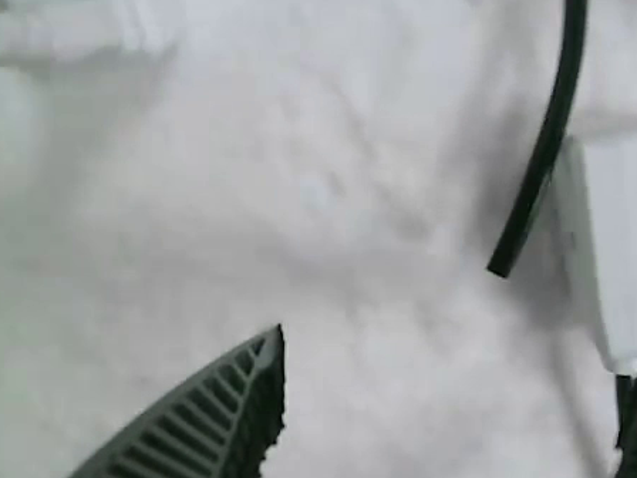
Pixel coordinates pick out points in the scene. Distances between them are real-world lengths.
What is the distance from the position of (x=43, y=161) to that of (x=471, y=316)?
11.9 centimetres

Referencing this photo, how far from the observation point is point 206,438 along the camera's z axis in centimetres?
9.7

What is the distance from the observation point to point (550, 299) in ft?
0.543

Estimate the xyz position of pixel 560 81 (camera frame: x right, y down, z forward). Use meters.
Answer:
(0.054, -0.035, 0.144)

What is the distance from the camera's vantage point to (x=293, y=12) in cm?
15.0

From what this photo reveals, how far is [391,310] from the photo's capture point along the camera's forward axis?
0.171 meters

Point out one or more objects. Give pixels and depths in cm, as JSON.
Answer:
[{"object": "white block", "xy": [629, 248], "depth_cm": 14.6}]

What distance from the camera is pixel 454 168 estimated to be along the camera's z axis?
157mm

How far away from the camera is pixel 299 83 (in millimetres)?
155

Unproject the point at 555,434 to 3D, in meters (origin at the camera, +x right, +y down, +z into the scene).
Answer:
(0.065, 0.054, 0.177)

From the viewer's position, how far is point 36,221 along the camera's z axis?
0.174 meters

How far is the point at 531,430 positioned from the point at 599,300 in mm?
47

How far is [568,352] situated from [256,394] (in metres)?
0.098

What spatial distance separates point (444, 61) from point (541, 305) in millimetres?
67

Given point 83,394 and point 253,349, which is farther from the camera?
point 83,394

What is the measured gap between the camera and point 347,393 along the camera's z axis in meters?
0.180

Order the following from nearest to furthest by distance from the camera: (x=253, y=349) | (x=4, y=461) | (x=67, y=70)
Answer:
(x=253, y=349) → (x=67, y=70) → (x=4, y=461)
